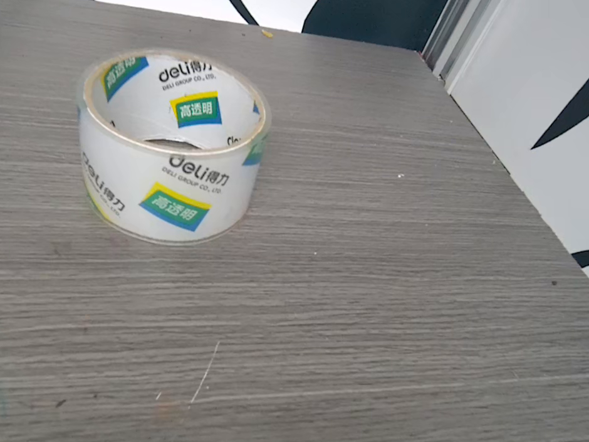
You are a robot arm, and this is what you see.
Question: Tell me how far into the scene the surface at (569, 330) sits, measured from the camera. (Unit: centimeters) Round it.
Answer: 25 centimeters.

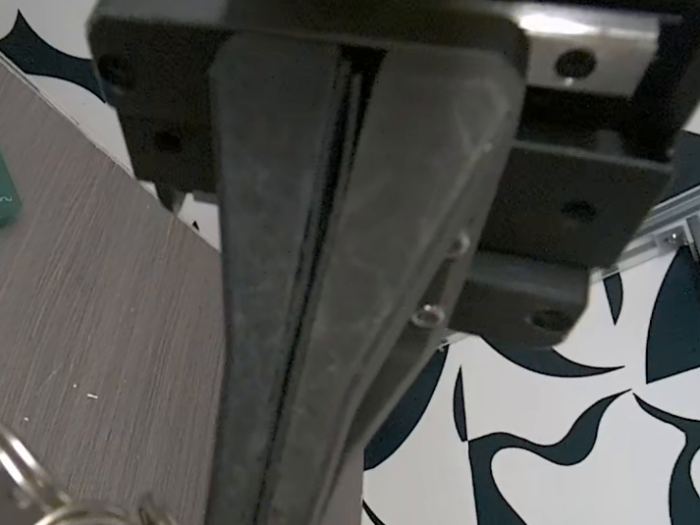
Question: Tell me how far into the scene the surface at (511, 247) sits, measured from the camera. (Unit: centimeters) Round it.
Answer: 15 centimeters.

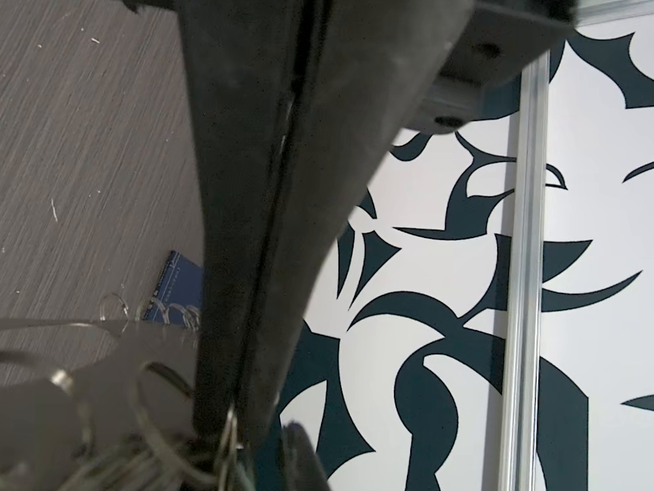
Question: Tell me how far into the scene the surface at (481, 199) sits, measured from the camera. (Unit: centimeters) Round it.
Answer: 65 centimeters.

